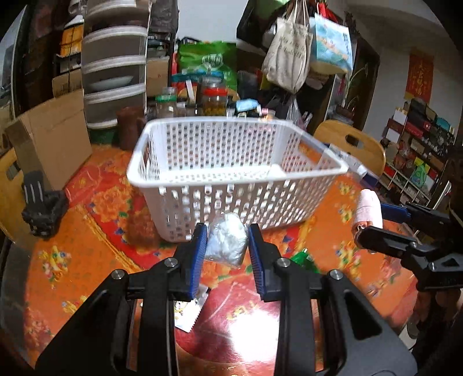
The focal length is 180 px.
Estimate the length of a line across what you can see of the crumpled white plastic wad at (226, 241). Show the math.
Real size ≈ 4.1 cm
Edge pixels: (224, 265), (229, 212)
Size in pixels = sqrt((229 - 224)^2 + (265 - 212)^2) = 53 px
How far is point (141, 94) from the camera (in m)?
0.564
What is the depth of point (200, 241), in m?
0.102
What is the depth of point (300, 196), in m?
0.262
